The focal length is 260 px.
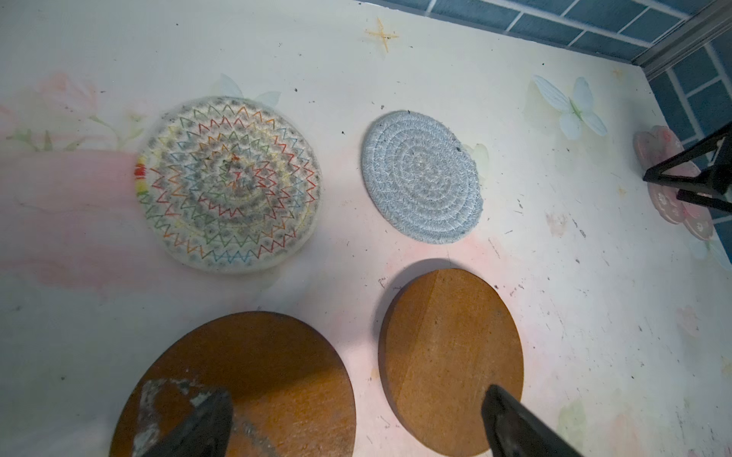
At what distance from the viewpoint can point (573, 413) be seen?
20.4 centimetres

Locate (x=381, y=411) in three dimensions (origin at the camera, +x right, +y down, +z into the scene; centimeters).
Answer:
(1.5, 9.3, 15.7)

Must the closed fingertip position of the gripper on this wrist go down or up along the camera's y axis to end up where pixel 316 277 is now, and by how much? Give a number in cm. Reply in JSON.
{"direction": "up", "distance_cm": 3.3}

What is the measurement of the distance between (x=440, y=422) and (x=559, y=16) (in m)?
0.47

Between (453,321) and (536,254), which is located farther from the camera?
(536,254)

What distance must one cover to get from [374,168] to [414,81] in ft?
0.33

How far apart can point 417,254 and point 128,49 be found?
22.0 centimetres

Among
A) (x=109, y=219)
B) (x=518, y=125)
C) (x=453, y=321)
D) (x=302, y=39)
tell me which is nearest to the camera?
(x=109, y=219)

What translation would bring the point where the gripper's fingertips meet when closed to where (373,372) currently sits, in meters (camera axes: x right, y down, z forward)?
(0.011, 0.022, 0.067)

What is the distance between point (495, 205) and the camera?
22.7 cm

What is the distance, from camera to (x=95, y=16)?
15.4 cm

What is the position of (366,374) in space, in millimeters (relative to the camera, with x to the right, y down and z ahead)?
(6, 73, 159)

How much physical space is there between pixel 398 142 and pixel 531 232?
0.477 feet

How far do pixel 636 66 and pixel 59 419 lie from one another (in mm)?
702

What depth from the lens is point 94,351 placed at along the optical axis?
0.12 metres

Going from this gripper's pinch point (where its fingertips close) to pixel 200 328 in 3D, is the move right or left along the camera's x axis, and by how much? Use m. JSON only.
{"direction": "left", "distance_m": 0.079}

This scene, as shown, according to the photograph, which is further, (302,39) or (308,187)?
(302,39)

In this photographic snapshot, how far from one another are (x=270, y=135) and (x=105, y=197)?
0.310 ft

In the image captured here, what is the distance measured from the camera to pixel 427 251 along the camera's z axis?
0.19m

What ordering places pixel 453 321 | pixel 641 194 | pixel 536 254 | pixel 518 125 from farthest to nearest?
pixel 641 194 → pixel 518 125 → pixel 536 254 → pixel 453 321

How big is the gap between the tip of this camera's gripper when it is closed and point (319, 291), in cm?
7.5

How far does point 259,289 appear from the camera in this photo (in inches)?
5.85

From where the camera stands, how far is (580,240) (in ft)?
0.84

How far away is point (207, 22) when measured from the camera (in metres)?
0.18

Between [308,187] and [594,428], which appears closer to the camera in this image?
[308,187]

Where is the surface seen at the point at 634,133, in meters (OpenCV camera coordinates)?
(0.370, -0.143, 0.343)

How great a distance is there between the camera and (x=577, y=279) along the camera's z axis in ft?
0.79
